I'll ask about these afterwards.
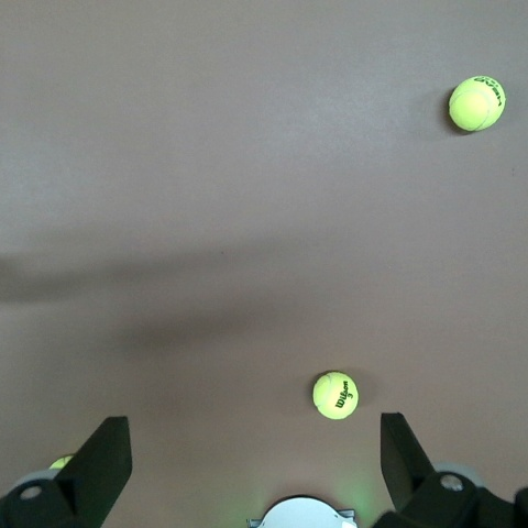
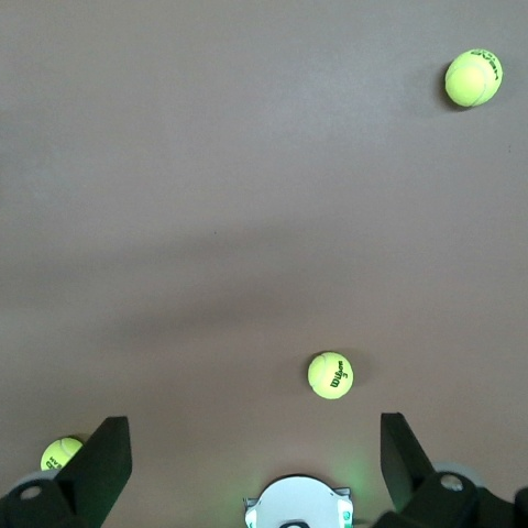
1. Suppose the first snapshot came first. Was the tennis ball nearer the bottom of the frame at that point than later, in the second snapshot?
yes
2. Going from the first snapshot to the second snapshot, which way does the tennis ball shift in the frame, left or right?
right
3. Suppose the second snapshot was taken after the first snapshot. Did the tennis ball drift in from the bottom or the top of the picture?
the bottom
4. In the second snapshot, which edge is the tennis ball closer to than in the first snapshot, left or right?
right
